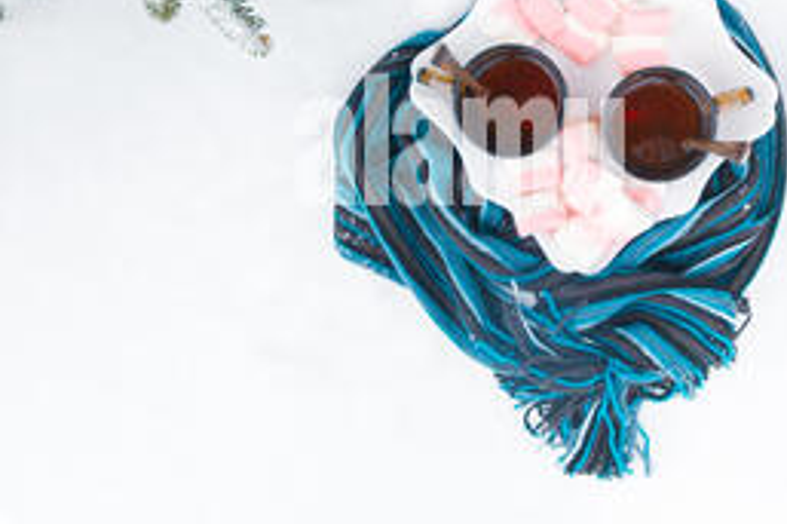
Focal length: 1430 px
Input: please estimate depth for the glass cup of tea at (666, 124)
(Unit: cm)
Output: 99.6 centimeters.
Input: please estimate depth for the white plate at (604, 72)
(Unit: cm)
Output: 103.8 centimeters.
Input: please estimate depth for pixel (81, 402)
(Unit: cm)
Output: 118.6 centimeters.
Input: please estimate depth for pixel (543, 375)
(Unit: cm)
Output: 107.9 centimeters.
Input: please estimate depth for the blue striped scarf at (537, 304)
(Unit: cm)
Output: 106.4 centimeters.
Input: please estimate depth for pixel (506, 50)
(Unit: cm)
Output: 102.1 centimeters.
